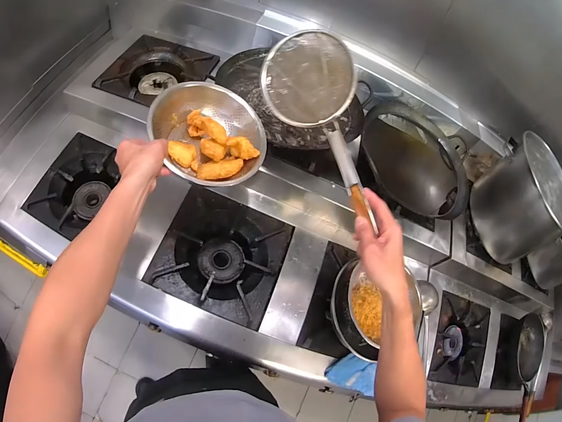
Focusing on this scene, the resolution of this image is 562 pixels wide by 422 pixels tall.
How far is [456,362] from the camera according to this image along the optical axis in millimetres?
790

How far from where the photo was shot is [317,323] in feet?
2.459

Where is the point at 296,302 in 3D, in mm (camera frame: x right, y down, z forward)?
(46, 229, 754)

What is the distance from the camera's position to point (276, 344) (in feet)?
2.279

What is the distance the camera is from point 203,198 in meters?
0.786

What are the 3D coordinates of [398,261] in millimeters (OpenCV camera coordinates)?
(168, 72, 410)

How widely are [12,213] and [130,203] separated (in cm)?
59.8

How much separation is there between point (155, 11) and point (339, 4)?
0.689 meters

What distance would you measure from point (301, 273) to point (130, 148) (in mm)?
529

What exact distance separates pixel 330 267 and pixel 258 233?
21.6cm

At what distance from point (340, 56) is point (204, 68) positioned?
1.589 ft

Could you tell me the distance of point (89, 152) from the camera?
730 mm

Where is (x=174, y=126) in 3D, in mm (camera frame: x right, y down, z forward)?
(-214, -173, 582)

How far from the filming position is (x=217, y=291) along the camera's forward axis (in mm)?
698

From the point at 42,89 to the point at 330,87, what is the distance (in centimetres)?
84.7

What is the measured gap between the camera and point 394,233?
418 millimetres

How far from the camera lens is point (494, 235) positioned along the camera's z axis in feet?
2.803

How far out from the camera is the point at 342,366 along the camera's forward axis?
0.705 m
